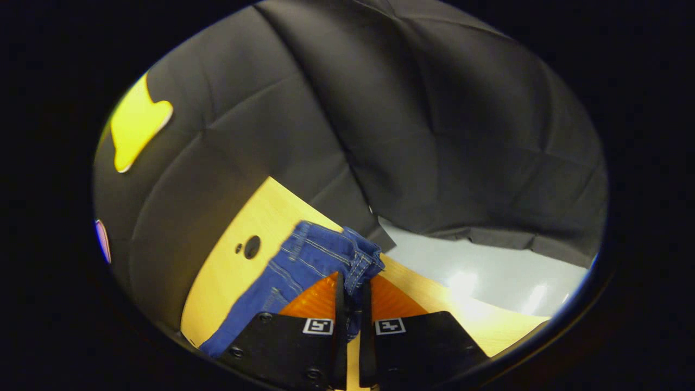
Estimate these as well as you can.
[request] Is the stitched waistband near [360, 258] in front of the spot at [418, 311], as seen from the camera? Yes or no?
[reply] no
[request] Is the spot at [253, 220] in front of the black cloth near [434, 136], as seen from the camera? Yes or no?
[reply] yes
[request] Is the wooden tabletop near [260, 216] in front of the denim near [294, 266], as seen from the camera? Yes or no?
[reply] no
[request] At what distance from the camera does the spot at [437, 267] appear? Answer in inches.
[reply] 27.9 inches
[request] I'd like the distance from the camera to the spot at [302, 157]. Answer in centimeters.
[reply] 43.1 centimeters
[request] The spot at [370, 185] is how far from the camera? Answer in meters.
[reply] 0.568 meters
